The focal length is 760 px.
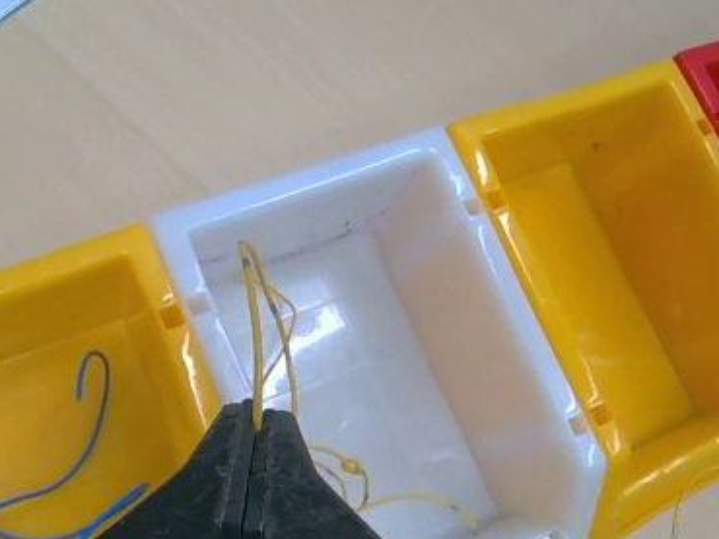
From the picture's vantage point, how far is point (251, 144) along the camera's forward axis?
14.23 inches

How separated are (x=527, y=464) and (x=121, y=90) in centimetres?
24.2

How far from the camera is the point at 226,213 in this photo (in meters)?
0.261

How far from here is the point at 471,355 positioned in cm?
31.2

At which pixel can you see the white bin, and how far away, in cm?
(440, 277), 31.7 cm

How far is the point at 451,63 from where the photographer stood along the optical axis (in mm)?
414

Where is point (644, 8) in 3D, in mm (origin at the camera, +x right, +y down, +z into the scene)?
(164, -150, 470)

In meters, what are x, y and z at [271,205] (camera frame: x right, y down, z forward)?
(-0.031, -0.022, 0.269)

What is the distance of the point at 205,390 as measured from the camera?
0.784ft

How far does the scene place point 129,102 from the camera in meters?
0.349

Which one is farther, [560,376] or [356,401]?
[356,401]

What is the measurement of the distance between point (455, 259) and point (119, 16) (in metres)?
0.200

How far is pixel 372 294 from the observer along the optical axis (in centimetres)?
35.0

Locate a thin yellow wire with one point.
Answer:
(261, 320)

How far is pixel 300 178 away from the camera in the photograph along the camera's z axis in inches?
10.81

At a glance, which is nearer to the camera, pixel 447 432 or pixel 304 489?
pixel 304 489

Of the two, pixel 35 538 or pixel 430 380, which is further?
pixel 430 380

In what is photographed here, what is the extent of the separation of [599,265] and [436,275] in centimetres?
11.7

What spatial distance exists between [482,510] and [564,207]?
160 mm
